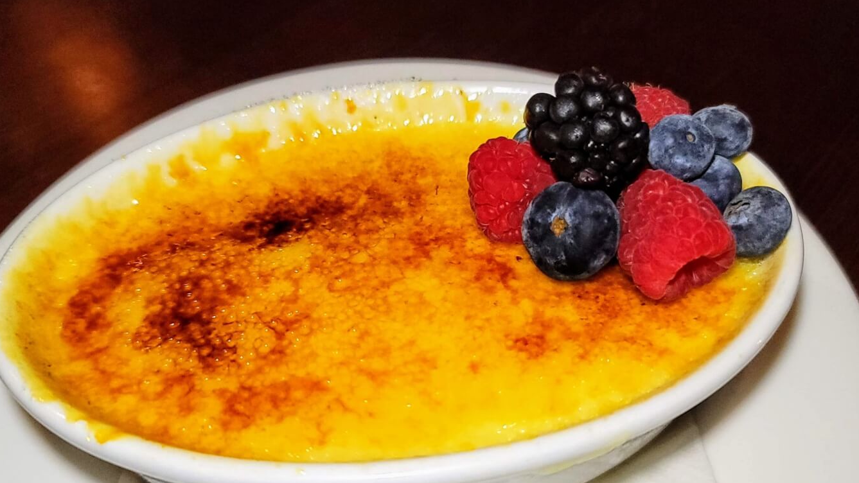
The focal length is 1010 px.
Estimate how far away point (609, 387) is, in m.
0.181
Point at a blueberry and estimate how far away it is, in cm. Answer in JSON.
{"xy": [571, 231], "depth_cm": 18.5}
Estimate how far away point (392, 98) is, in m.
0.250
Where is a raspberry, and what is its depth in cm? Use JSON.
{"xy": [671, 236], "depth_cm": 18.0}
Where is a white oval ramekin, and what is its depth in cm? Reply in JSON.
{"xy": [416, 476], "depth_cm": 16.1}
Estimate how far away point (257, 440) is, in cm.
17.7
